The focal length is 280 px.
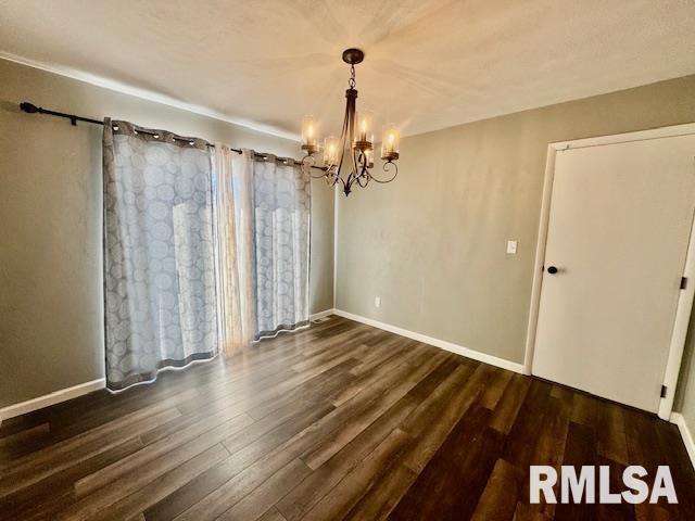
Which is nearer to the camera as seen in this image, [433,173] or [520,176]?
[520,176]

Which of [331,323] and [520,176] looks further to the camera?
[331,323]

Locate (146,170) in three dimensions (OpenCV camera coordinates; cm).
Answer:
(-162, -72, 224)

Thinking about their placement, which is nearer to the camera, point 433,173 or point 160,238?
point 160,238

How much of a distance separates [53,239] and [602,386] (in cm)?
435

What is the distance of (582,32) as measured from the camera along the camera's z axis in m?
1.46

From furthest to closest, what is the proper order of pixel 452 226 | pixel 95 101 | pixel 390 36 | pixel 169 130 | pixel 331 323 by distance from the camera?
pixel 331 323
pixel 452 226
pixel 169 130
pixel 95 101
pixel 390 36

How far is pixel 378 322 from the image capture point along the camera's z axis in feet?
12.2

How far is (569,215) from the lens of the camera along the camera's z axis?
231 cm

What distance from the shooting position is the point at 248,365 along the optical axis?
2.71 m

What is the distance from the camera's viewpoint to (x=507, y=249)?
104 inches

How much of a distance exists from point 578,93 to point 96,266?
13.0 feet

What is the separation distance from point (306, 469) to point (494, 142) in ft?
9.88

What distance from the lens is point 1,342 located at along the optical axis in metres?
1.86

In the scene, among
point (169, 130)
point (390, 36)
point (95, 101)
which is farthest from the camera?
point (169, 130)

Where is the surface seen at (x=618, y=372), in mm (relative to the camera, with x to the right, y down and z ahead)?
(2131, 884, 2189)

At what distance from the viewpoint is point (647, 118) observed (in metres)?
1.98

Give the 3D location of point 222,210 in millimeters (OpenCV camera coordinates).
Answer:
(-1232, -496, 2734)

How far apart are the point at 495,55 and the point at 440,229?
1647 mm

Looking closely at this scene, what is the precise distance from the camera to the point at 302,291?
3.58m

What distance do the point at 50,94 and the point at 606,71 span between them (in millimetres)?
3741

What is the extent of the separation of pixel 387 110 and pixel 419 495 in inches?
110

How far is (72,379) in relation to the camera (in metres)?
2.14
